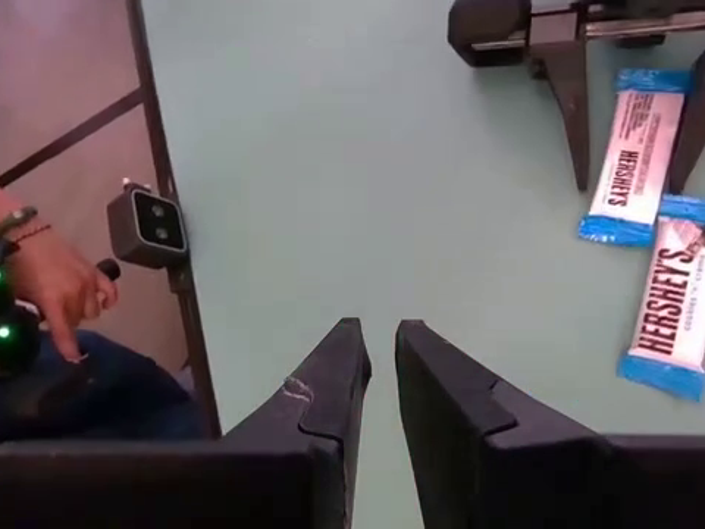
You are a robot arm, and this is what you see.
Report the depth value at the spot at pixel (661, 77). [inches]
10.0 in
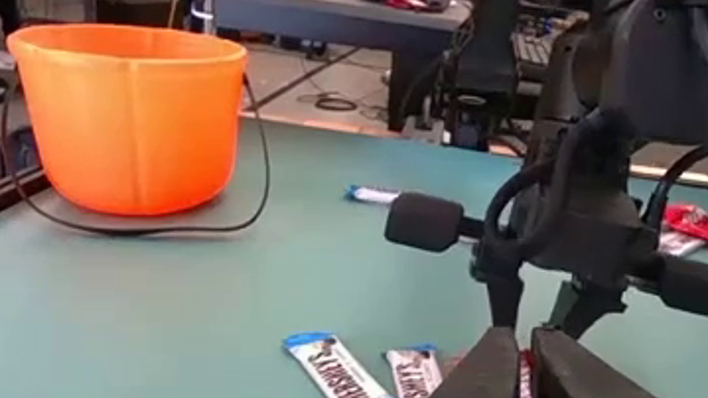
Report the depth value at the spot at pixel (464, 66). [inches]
26.5 in
